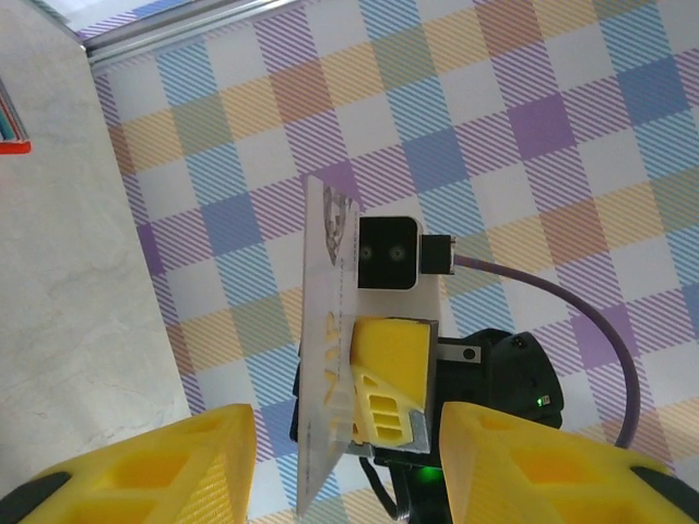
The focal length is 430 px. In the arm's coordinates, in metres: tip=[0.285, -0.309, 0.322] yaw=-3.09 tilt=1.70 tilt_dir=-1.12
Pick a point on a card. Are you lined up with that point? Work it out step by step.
Card: at (319, 329)
Where the gripper would land if lowered vertically: left of the picture
Error right in the picture: about -0.018 m (measured parallel to the ground, though from here the point appears right of the landing spot)
Error up in the picture: about 0.027 m
Picture right, in the arm's axes = (cos(yaw), sin(yaw)) = (cos(-3.09), sin(-3.09)) = (-0.999, -0.052)
Picture up, in the arm's axes = (-sin(yaw), cos(yaw)) = (0.052, -0.999)
Move = error right * picture right + error up * picture up = -0.018 * (-0.999, -0.052) + 0.027 * (0.052, -0.999) = (0.019, -0.026) m
Target = tip + move = (0.285, -0.309) + (0.019, -0.026) = (0.304, -0.335) m
Distance to move = sqrt(0.019^2 + (-0.026)^2) = 0.032 m
Lined up (within 0.02 m)? 0.032 >= 0.02, so no
